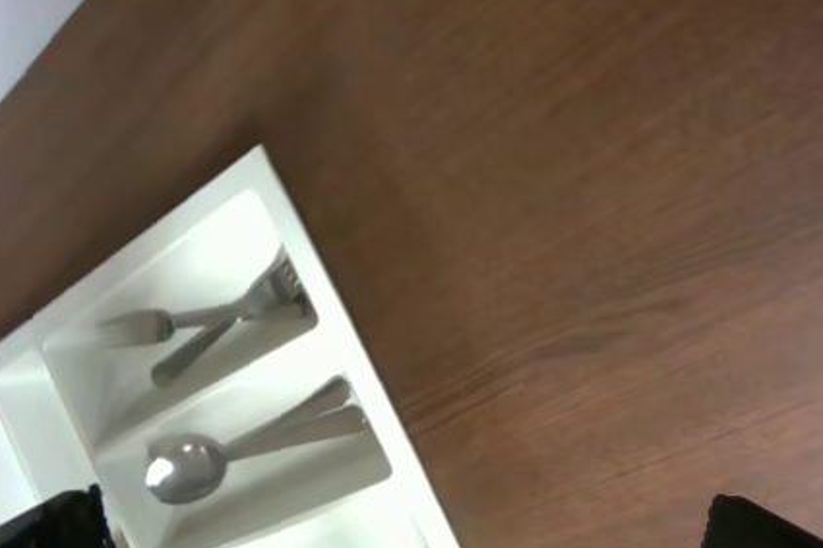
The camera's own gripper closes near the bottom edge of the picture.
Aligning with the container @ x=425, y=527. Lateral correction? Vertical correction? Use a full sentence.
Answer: The alignment correction needed for the container @ x=425, y=527 in the gripper's frame is 0.5 in to the right and 8.2 in down.
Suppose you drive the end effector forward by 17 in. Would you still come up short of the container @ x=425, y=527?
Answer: No.
